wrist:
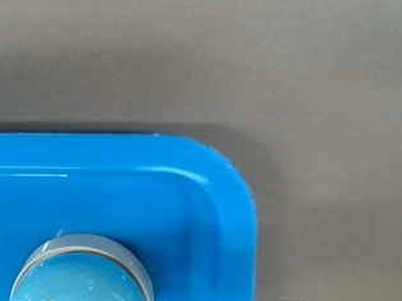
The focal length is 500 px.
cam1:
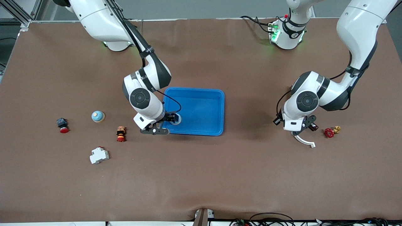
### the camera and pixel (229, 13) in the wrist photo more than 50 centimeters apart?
No.

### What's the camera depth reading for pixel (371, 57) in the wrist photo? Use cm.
About 21.3 centimeters.

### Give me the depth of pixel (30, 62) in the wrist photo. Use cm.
About 20.9 centimeters.

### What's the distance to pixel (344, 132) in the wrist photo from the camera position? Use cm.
About 22.0 centimeters.

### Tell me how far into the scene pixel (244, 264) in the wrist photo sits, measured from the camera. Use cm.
About 20.0 centimeters.

